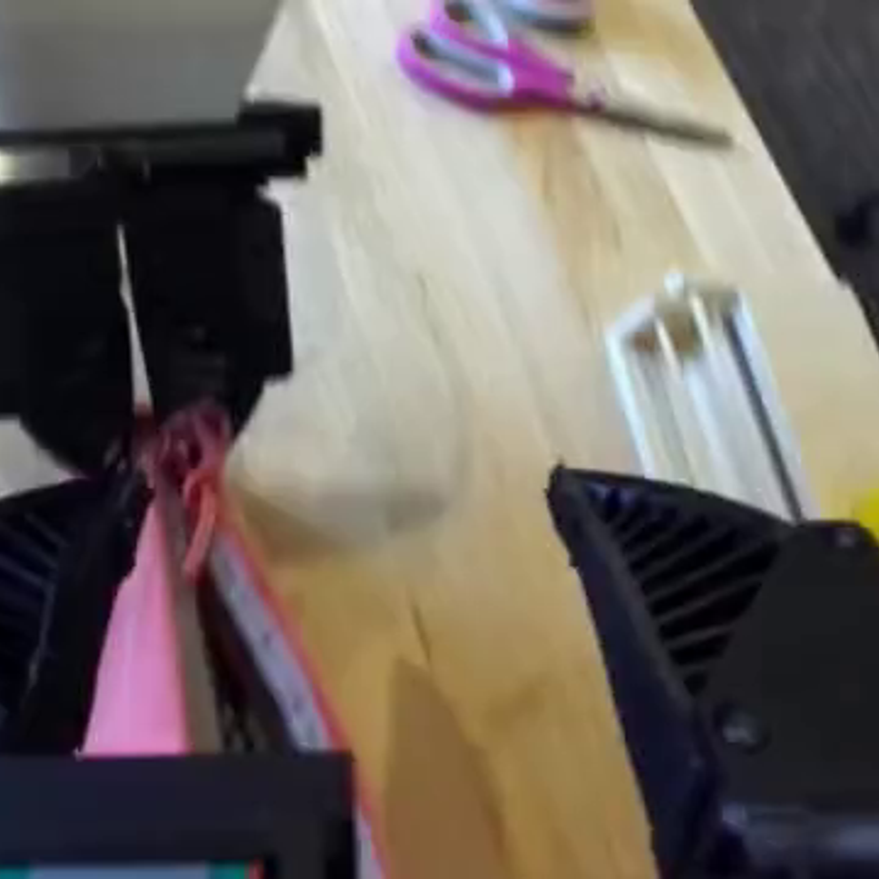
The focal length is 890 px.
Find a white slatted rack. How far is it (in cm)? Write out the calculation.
Pixel: (699, 367)
Endpoints: (628, 429), (770, 384)
Size in the image = √((770 − 628)² + (429 − 384)²) = 149 px
Physical size ≈ 6.6 cm
Distance from the camera = focal length × physical size / size in the image = 890 × 6.6 / 149 = 39.4 cm
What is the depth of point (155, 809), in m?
0.094
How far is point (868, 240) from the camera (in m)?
1.894
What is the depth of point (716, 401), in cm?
42.3
